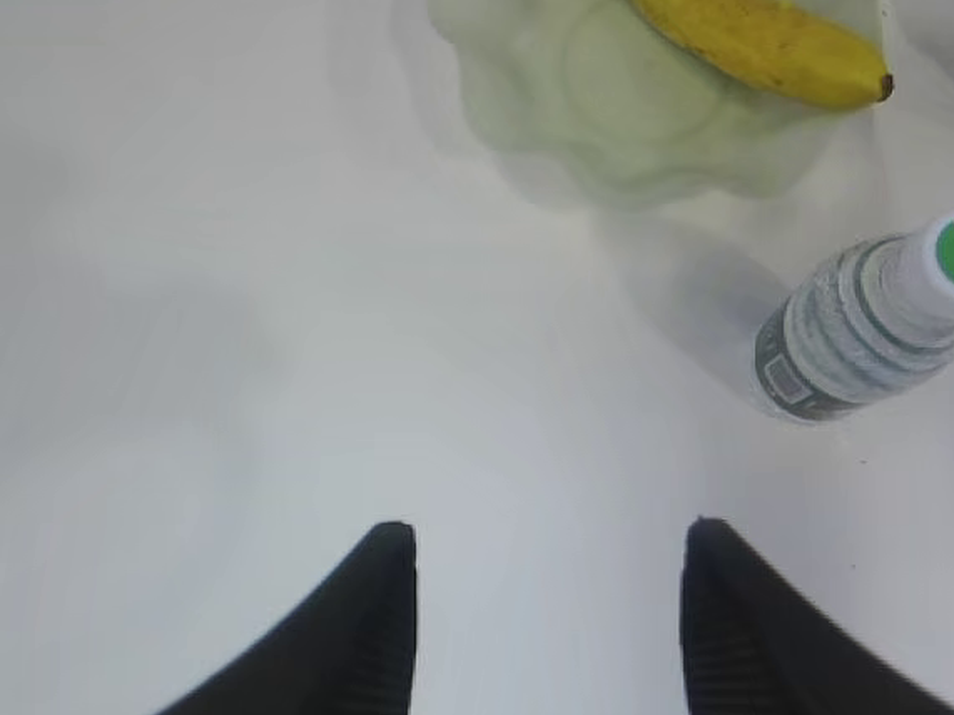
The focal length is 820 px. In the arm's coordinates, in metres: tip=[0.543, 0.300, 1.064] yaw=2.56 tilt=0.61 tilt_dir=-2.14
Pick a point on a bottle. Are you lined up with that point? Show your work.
Bottle: pixel (877, 316)
Where the gripper would land if lowered vertically: (544, 572)
Offset right in the image ≈ 0.111 m
Offset up in the image ≈ 0.085 m
Image right, in the arm's axes = (cos(yaw), sin(yaw)) = (cos(2.56), sin(2.56)) = (-0.836, 0.549)
Image up, in the arm's axes = (-sin(yaw), cos(yaw)) = (-0.549, -0.836)
Move = offset right × image right + offset up × image up = 0.111 × (-0.836, 0.549) + 0.085 × (-0.549, -0.836) = (-0.139, -0.010) m
Goal = tip + move = (0.543, 0.300) + (-0.139, -0.010) = (0.404, 0.290) m
Length of the move = √((-0.139)² + (-0.010)²) = 0.139 m
Lined up (within 0.02 m)? 0.139 ≥ 0.02, so no
